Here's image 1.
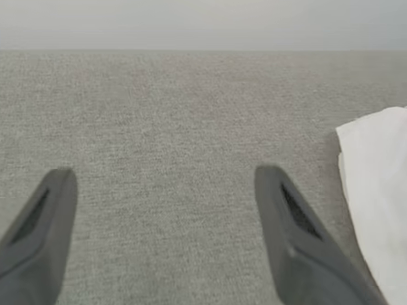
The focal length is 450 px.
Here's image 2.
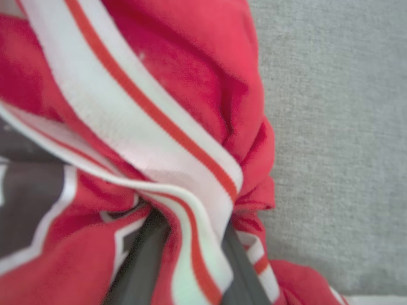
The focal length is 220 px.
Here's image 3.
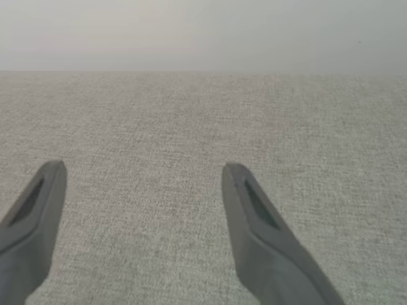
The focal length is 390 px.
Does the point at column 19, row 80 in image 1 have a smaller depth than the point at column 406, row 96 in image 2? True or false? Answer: false
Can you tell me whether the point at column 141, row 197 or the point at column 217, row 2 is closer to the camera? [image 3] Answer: the point at column 141, row 197
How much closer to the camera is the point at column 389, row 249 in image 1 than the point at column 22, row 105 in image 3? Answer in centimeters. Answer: 5.1 cm
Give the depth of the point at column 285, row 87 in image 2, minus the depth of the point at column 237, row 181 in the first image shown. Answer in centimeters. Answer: -10.8 cm
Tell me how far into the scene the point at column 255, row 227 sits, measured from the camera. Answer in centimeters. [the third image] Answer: 8.4 cm
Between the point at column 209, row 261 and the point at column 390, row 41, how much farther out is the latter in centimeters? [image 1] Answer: 39.5 cm
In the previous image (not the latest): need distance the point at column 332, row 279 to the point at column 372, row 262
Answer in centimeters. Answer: 2.4 cm
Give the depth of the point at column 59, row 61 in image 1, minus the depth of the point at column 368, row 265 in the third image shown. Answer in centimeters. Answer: 14.9 cm
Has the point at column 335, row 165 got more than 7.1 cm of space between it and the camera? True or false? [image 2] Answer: true
